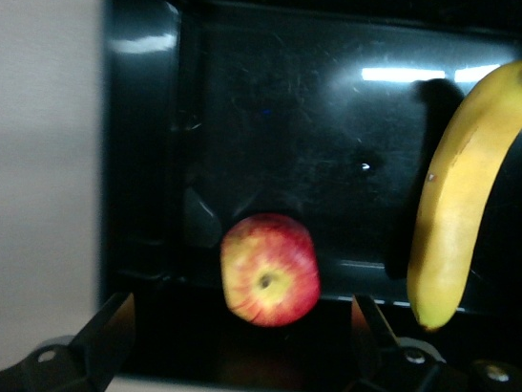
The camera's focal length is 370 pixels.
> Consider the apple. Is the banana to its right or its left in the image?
right
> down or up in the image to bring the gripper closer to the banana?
up
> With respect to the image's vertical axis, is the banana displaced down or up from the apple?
up
